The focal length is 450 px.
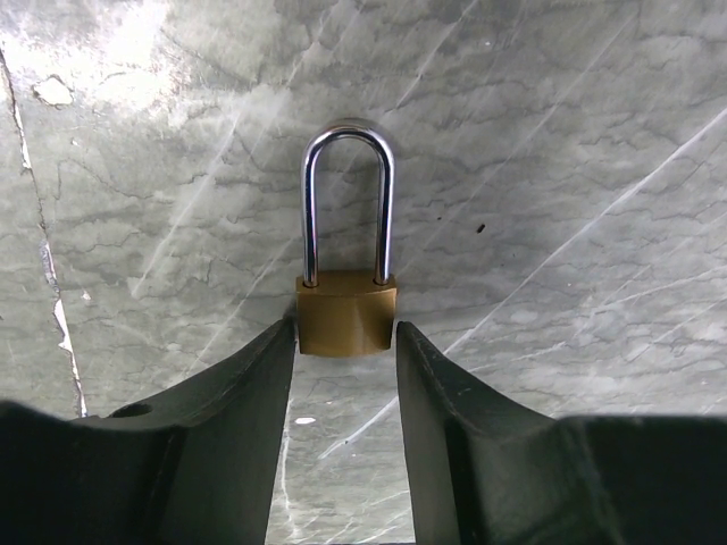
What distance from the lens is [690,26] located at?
0.103 metres

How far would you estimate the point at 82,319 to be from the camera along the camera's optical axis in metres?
0.139

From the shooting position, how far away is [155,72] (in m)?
0.097

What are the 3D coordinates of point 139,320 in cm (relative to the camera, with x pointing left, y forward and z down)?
(7.2, 14.2, 1.5)

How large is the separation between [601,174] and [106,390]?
181 mm

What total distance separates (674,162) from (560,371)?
3.69 inches

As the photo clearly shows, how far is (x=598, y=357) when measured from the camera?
181mm

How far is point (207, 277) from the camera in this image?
0.134m

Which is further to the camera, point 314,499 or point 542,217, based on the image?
point 314,499

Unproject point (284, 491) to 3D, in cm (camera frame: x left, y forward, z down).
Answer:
(3.9, 22.5, 11.0)

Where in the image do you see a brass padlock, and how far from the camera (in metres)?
(348, 319), 0.137 metres

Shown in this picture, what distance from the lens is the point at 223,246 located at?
12.8 cm

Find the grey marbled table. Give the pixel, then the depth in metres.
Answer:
(569, 170), 0.124 metres

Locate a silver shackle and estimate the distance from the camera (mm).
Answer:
[348, 204], 124 mm

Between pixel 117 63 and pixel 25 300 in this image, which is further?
pixel 25 300

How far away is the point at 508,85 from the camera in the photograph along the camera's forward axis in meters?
0.107

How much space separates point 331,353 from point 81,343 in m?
0.083

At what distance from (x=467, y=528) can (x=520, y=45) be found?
10.0cm

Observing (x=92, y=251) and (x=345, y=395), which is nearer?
(x=92, y=251)

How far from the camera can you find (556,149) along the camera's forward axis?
12.0 centimetres
